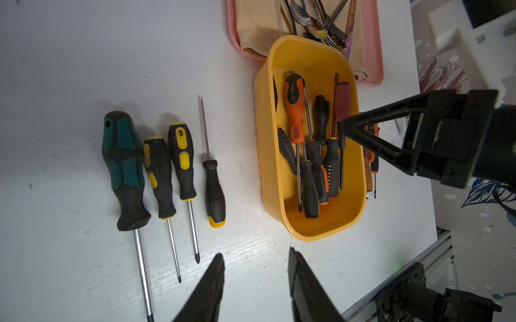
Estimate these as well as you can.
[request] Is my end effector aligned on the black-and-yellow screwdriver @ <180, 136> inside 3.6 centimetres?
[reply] no
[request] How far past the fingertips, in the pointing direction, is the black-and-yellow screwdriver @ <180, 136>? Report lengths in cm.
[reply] It's 12.2 centimetres.
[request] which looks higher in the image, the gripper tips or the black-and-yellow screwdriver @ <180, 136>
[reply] The black-and-yellow screwdriver @ <180, 136> is higher in the image.
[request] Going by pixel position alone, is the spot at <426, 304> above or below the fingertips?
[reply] The spot at <426, 304> appears below the fingertips in the picture.
